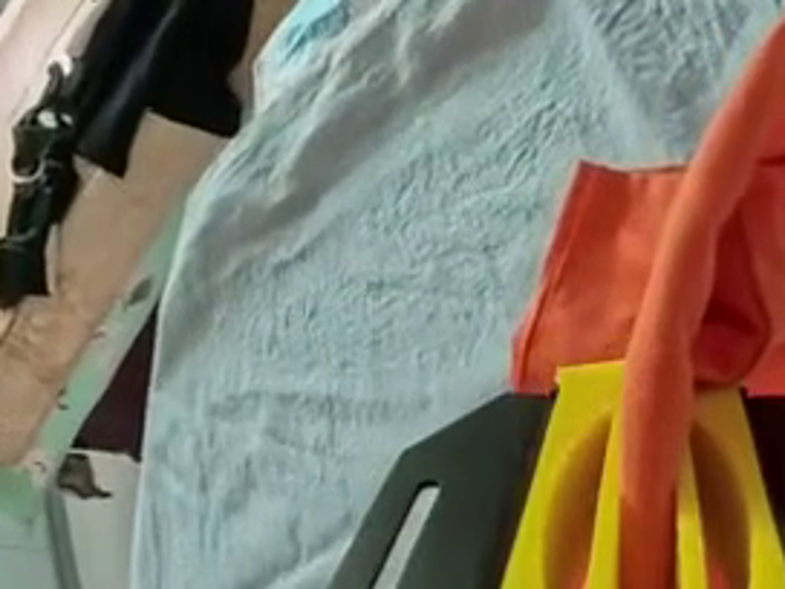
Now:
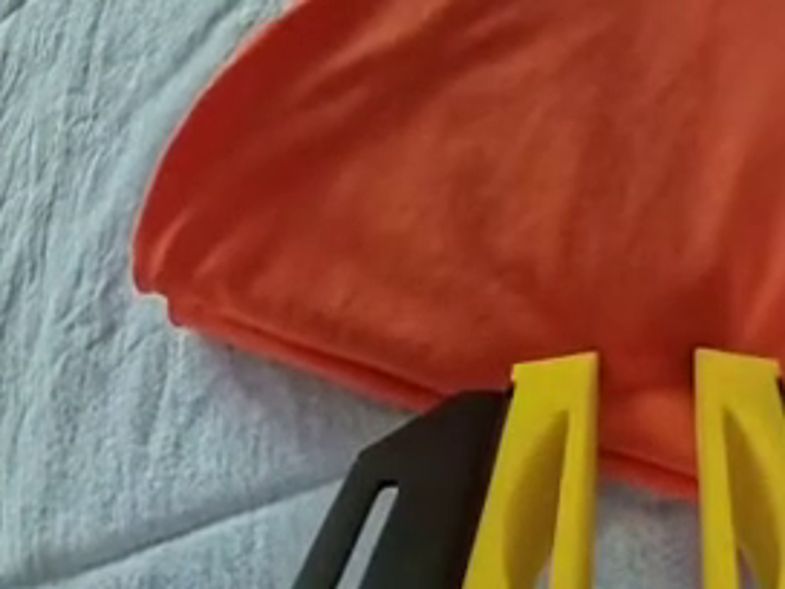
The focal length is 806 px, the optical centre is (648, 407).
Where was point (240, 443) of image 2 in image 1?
out of view
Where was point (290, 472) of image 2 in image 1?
out of view
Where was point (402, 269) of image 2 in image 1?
out of view
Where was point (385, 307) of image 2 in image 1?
out of view
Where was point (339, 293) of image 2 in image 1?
out of view
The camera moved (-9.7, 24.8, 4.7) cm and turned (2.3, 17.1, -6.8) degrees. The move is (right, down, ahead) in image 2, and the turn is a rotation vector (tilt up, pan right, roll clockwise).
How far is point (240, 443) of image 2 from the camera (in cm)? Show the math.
Same point in image 1: out of view, so can't triangulate
Estimated depth ≈ 17.4 cm
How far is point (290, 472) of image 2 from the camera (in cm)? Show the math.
Same point in image 1: out of view, so can't triangulate
Estimated depth ≈ 17.0 cm
